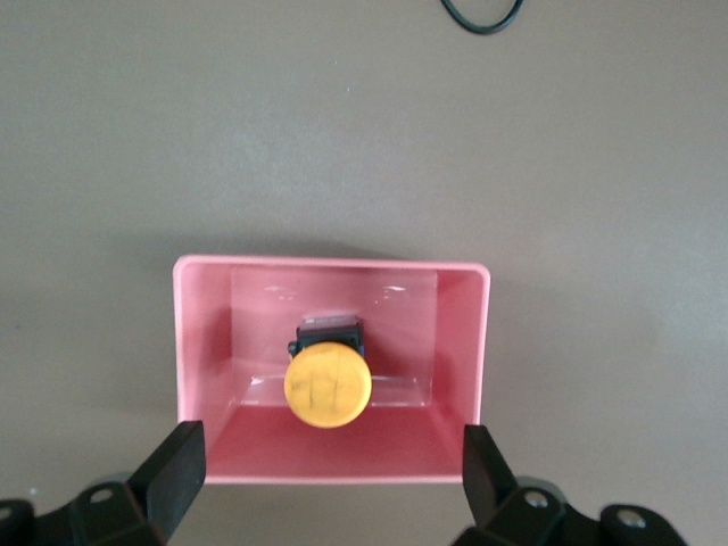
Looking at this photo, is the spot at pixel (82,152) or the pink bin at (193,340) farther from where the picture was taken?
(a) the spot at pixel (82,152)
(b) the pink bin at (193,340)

(a) the spot at pixel (82,152)

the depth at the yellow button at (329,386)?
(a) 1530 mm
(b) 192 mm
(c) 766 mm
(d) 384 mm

(b) 192 mm

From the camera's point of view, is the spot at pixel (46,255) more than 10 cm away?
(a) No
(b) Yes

(b) Yes

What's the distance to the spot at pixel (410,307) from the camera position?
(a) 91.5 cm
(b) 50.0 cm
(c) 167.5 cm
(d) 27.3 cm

(d) 27.3 cm

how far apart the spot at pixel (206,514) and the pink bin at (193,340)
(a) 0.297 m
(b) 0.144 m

(b) 0.144 m

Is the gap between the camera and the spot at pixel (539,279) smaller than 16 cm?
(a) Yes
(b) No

(b) No

